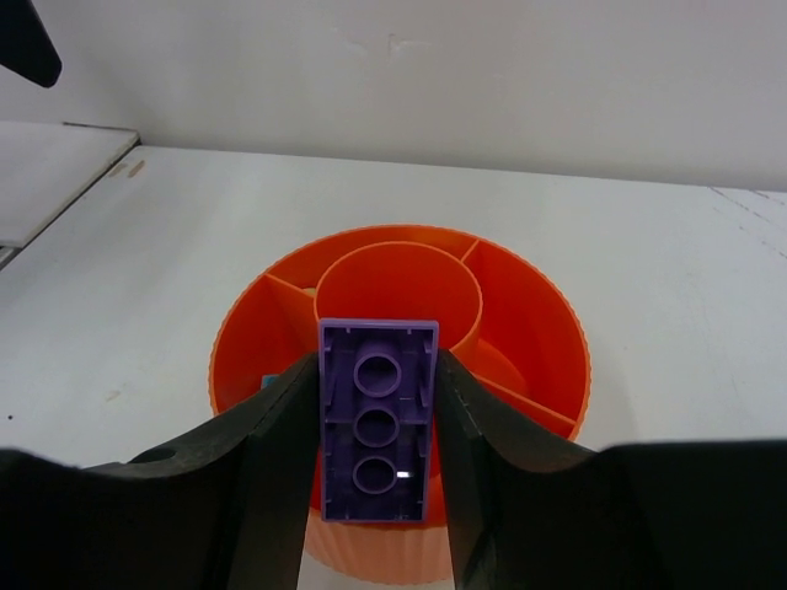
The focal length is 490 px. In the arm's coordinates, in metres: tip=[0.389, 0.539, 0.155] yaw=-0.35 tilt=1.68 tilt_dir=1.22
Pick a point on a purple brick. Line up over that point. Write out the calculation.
Purple brick: pixel (376, 424)
Going straight down, the gripper lands at: (379, 361)
Offset right in the picture ≈ 0.000 m
Offset up in the picture ≈ -0.020 m
Picture right, in the arm's axes = (cos(yaw), sin(yaw)) = (cos(-0.35), sin(-0.35)) = (0.939, -0.343)
Picture up, in the arm's axes = (-sin(yaw), cos(yaw)) = (0.343, 0.939)
Move = offset right × picture right + offset up × picture up = 0.000 × (0.939, -0.343) + (-0.020) × (0.343, 0.939) = (-0.007, -0.019) m
New position = tip + move = (0.389, 0.539) + (-0.007, -0.019) = (0.382, 0.520) m
Length of the move = √((-0.007)² + (-0.019)²) = 0.02025 m
Lined up to begin with (within 0.02 m)? 0.02025 ≥ 0.02, so no
